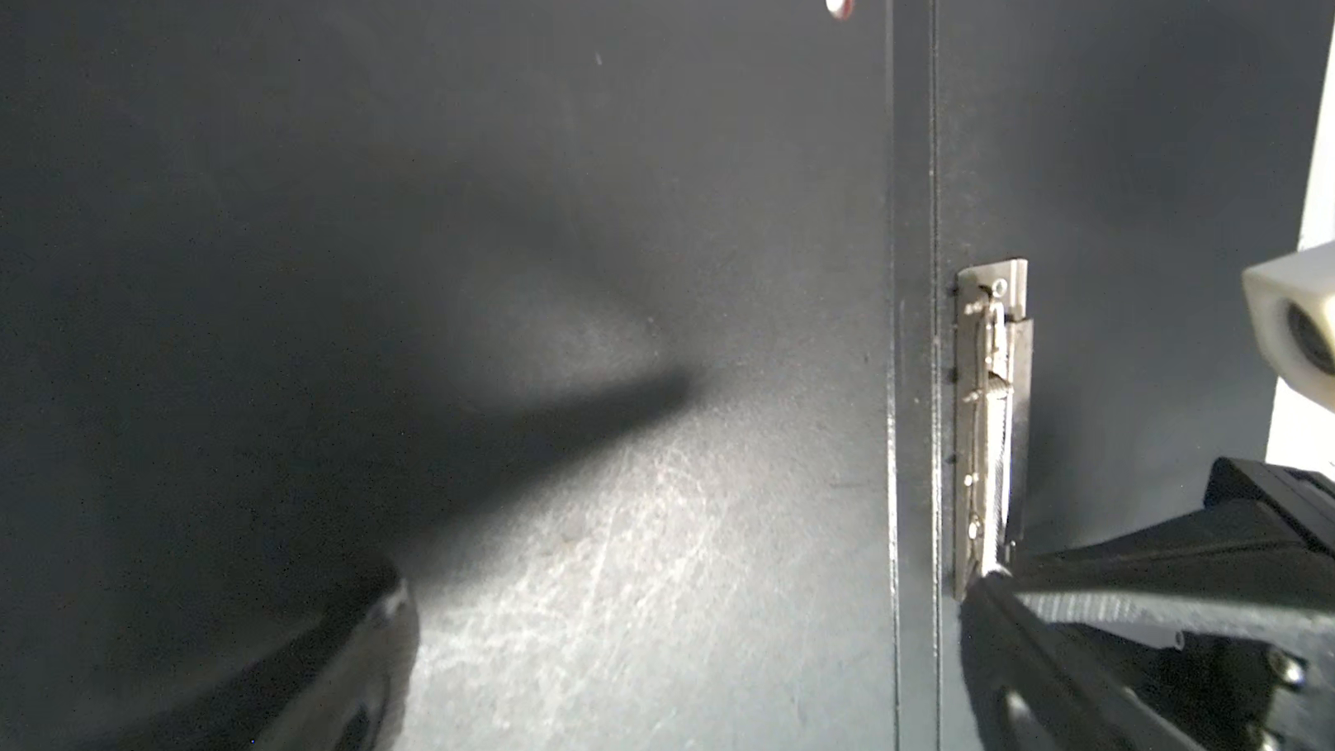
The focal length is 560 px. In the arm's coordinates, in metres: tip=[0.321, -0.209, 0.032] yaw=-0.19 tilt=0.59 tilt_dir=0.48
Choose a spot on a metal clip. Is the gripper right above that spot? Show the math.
Metal clip: at (991, 288)
Where the gripper would land: (623, 541)
Error right in the picture: about 0.110 m
Error up in the picture: about 0.044 m
Picture right, in the arm's axes = (cos(yaw), sin(yaw)) = (cos(-0.19), sin(-0.19)) = (0.982, -0.189)
Picture up, in the arm's axes = (-sin(yaw), cos(yaw)) = (0.189, 0.982)
Move = error right * picture right + error up * picture up = 0.110 * (0.982, -0.189) + 0.044 * (0.189, 0.982) = (0.116, 0.022) m
New position = tip + move = (0.321, -0.209) + (0.116, 0.022) = (0.437, -0.187) m
Length of the move = sqrt(0.116^2 + 0.022^2) = 0.118 m
Lined up (within 0.02 m)? 0.118 >= 0.02, so no
